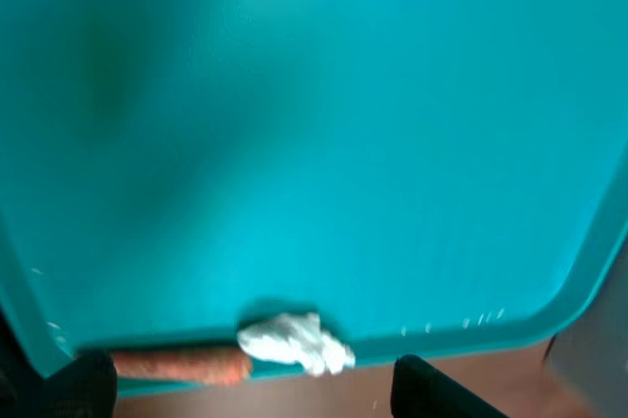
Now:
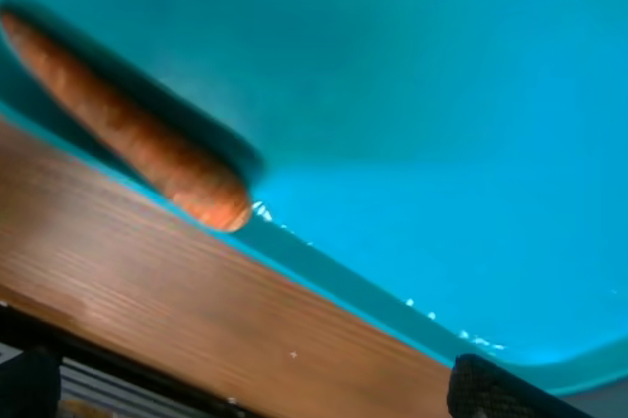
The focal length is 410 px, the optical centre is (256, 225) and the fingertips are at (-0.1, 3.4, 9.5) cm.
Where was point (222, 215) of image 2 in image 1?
[233, 373]
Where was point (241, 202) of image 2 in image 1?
[237, 358]
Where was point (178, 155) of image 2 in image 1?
[188, 361]
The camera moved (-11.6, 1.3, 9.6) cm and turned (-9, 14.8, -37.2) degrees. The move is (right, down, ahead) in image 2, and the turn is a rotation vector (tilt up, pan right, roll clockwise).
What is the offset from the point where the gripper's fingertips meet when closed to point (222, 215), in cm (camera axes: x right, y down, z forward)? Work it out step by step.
Same point in image 1: (233, 373)
Lens distortion: small
Corrected for the turn = (233, 373) rotated by (9, -14.8, 37.2) degrees = (63, 237)
Shift in x = 63 − 222 = -159 px
Pixels from centre = 63 − 256 = -193 px
Depth = (focal length × move right − pixels from centre × move ahead) / shift = (410 × (-11.6) − (-193) × 9.6) / (-159) = (-4756 − (-1852.8)) / (-159) = -2903.2 / (-159) = 18.3 cm
Right of the camera = (x − centre x) × depth / focal length = (222 − 256) × 18.3 / 410 = -1.5 cm
Down from the camera = (y − centre y) × depth / focal length = (215 − 225) × 18.3 / 410 = -0.4 cm
From the fingertips = (right, down, depth) − fingertips = (-1.5, -0.4, 18.3) − (-0.1, 3.4, 9.5) = (-1.4, -3.8, 8.8) cm
Is that point where the fingertips would close? no
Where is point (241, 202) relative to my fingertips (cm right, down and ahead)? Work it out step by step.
Same point in image 1: (237, 358)
Lens distortion: small
Corrected for the turn = (237, 358) rotated by (9, -14.8, 37.2) degrees = (76, 227)
Shift in x = 76 − 241 = -165 px
Pixels from centre = 76 − 256 = -180 px
Depth = (focal length × move right − pixels from centre × move ahead) / shift = (410 × (-11.6) − (-180) × 9.6) / (-165) = (-4756 − (-1728)) / (-165) = -3028 / (-165) = 18.4 cm
Right of the camera = (x − centre x) × depth / focal length = (241 − 256) × 18.4 / 410 = -0.7 cm
Down from the camera = (y − centre y) × depth / focal length = (202 − 225) × 18.4 / 410 = -1.0 cm
From the fingertips = (right, down, depth) − fingertips = (-0.7, -1.0, 18.4) − (-0.1, 3.4, 9.5) = (-0.6, -4.4, 8.9) cm
Is that point where the fingertips would close? no
